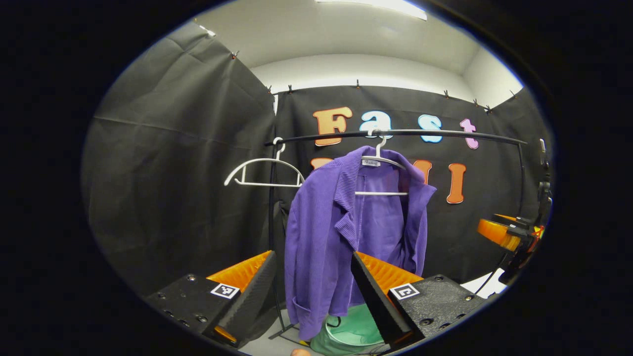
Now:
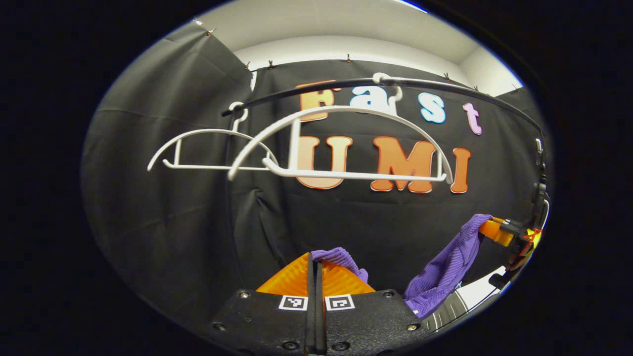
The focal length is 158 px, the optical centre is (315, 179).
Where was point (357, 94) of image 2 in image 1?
[366, 120]
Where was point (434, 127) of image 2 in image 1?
[431, 146]
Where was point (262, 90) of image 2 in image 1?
[284, 114]
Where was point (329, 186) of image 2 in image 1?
hidden
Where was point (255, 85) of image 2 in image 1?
[277, 109]
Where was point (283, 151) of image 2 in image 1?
[304, 169]
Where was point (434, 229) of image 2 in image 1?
[431, 235]
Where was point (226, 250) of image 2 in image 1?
[255, 250]
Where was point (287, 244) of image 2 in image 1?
hidden
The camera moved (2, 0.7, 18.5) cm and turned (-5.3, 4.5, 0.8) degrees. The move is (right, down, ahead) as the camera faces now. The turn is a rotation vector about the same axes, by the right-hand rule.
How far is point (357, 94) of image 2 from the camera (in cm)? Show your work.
Same point in image 1: (366, 120)
Lens distortion: too large to triangulate
Depth by eye ≈ 77.5 cm
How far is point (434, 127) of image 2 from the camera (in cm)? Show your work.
Same point in image 1: (431, 146)
Lens distortion: too large to triangulate
Depth by eye ≈ 65.8 cm
